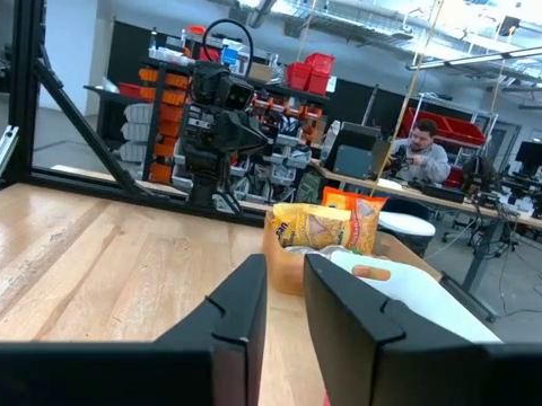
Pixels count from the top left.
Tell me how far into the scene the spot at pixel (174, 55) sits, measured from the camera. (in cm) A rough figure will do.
Approximately 247cm.

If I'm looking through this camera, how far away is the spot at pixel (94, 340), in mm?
Approximately 342mm.

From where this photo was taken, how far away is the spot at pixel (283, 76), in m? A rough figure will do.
It's roughly 2.27m from the lens.

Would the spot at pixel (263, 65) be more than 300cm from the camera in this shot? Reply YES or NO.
NO

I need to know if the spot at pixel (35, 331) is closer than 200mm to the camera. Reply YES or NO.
NO

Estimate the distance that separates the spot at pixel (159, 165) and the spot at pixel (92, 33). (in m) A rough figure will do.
Best guess: 2.33m.

